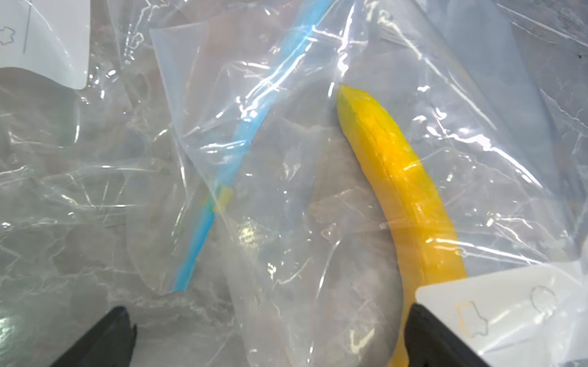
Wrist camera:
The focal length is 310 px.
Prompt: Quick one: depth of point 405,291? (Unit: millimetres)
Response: Approximately 203 millimetres.

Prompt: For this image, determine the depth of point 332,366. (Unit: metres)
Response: The depth is 0.182 metres.

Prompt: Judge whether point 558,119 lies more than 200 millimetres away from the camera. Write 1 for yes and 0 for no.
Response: 1

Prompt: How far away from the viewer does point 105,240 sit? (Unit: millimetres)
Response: It's roughly 159 millimetres from the lens.

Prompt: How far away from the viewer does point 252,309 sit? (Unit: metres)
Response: Maybe 0.175 metres.

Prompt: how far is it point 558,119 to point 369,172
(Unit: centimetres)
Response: Approximately 22.7 centimetres.

